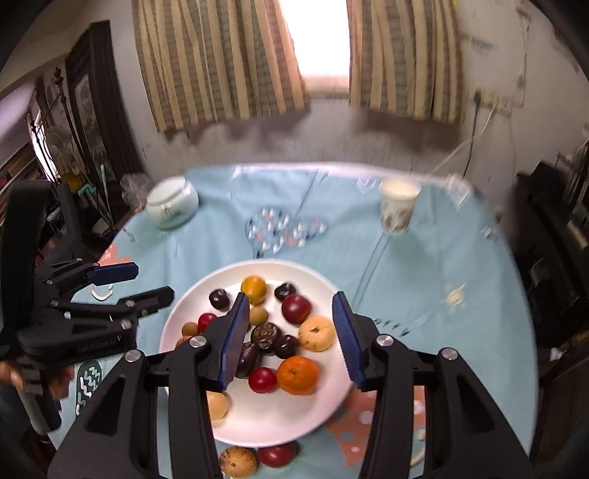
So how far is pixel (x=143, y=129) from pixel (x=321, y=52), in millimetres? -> Roughly 1218 mm.
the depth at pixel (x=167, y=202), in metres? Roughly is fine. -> Close to 0.45 m.
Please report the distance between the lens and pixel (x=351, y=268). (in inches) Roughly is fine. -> About 13 in from the camera.
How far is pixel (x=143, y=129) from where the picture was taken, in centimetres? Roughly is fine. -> It's about 116 cm away.
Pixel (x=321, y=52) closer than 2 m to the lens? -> Yep
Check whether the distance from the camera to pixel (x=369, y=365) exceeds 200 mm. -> Nope
